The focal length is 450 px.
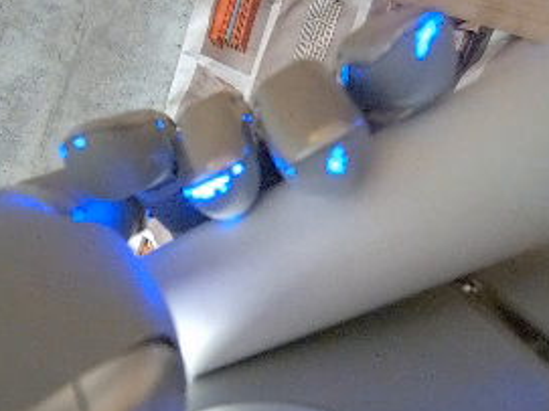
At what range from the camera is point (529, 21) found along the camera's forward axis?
0.422 meters

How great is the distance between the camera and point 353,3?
63.3cm

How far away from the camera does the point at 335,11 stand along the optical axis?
65.3 centimetres

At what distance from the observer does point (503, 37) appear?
0.488m

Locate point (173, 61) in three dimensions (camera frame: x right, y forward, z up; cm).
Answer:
(-21.1, 92.9, 27.3)

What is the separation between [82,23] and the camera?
2.608 feet

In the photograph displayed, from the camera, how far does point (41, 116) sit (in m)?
0.821

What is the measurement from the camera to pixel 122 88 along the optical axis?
89.2 cm

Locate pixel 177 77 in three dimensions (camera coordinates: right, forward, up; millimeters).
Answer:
(-198, 908, 236)

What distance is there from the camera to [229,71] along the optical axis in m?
0.804

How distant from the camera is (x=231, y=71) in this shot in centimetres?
80.1

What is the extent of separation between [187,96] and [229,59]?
12.6 centimetres

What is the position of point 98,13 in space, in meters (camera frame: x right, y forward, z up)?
(-0.317, 0.803, 0.316)
